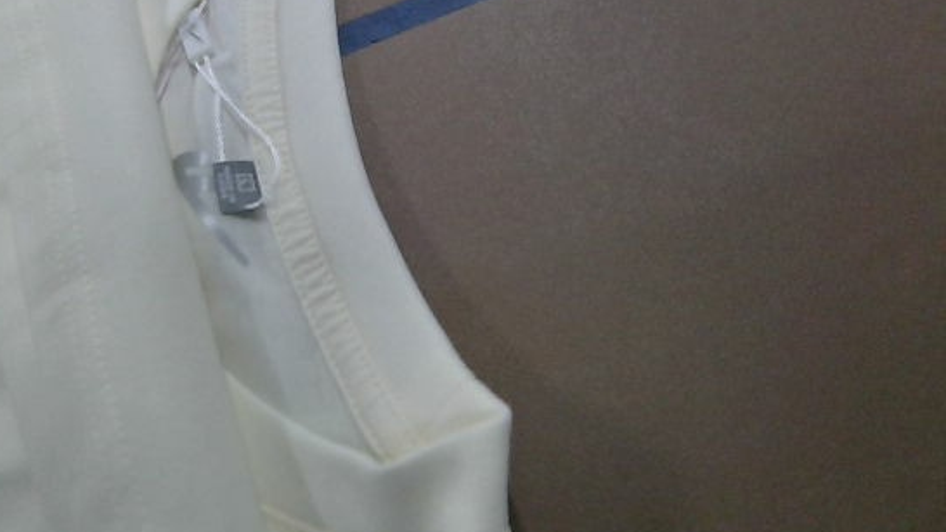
Operator: How wide do my fingers need to spread to hold the small label near x=236, y=175? [cm]
Robot: 1.2
Operator: In this picture, how far from the camera is the small label near x=236, y=175? [cm]
Robot: 21.2
